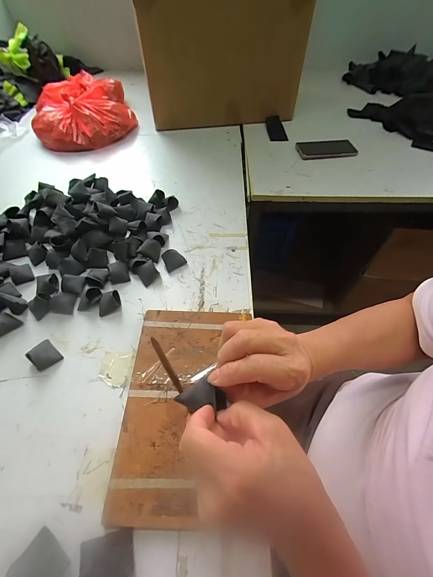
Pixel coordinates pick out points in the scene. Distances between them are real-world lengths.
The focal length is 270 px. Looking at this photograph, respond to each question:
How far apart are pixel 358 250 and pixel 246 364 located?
1005mm

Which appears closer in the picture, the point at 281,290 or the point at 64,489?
the point at 64,489

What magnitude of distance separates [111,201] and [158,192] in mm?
106

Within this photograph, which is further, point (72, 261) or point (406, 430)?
point (72, 261)

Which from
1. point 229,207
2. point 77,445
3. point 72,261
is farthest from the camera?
point 229,207

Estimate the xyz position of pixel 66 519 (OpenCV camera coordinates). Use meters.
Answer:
(-0.170, 0.262, 0.302)

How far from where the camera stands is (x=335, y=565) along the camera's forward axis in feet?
0.531

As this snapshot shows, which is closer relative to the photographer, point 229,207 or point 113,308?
point 113,308

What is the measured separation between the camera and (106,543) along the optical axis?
11.33 inches

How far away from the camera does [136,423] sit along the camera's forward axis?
0.351 meters

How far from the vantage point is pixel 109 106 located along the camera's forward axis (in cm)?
79.1

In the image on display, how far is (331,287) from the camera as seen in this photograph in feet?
3.738

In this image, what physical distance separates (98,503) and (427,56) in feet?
5.246

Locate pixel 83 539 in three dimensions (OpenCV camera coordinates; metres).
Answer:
(-0.145, 0.273, 0.290)

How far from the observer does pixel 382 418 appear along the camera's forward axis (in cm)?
30.4

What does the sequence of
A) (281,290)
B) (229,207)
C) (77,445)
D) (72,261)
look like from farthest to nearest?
(281,290) > (229,207) > (72,261) > (77,445)

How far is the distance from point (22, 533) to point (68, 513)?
48 millimetres

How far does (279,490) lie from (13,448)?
36.5cm

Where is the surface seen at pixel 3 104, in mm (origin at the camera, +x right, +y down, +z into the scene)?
(-682, -588, 852)

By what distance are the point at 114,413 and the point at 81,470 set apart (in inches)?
2.75

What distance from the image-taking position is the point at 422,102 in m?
0.929

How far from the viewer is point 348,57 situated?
0.964 m

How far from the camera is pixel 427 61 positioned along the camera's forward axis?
98.1 cm
